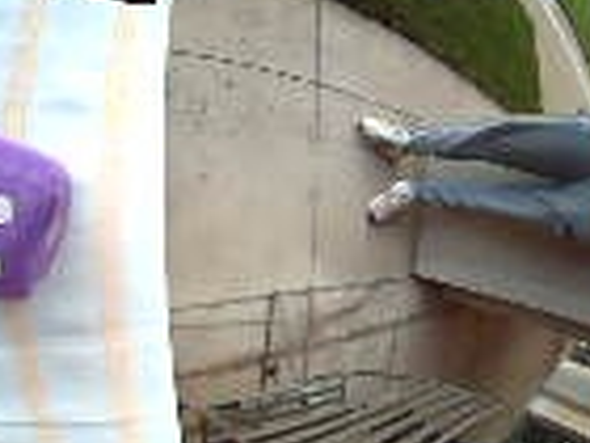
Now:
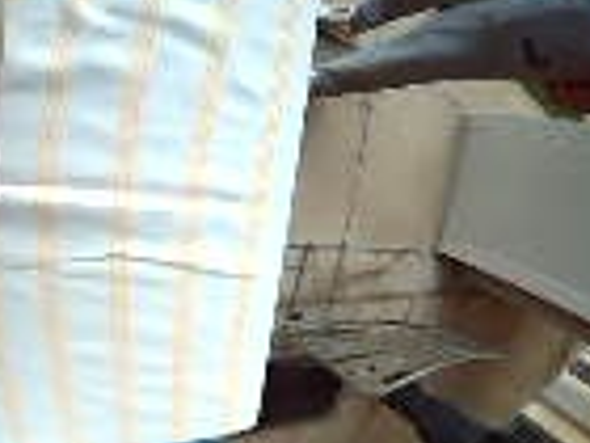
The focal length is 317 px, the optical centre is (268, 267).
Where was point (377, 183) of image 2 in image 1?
[336, 217]
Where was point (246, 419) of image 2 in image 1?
out of view
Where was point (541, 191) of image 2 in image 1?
hidden
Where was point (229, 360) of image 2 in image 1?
out of view
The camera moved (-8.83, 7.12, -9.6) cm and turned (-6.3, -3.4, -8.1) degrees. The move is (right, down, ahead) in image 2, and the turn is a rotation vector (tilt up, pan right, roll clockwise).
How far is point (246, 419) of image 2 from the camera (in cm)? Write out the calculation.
Match in image 1: out of view, so can't triangulate
Depth by eye ~ 40.0 cm
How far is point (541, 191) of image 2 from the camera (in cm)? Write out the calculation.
Match in image 1: hidden, so can't triangulate
Depth by eye ~ 110.0 cm
